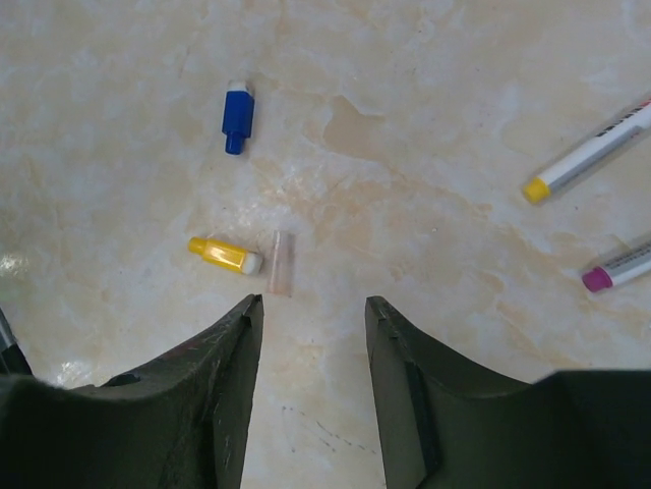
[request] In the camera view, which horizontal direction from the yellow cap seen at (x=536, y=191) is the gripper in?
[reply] left
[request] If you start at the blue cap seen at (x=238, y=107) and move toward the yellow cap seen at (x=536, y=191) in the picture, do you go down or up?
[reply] down
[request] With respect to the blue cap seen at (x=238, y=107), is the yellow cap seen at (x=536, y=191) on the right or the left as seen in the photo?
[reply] right
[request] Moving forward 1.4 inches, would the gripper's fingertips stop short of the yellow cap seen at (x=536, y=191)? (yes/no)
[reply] yes
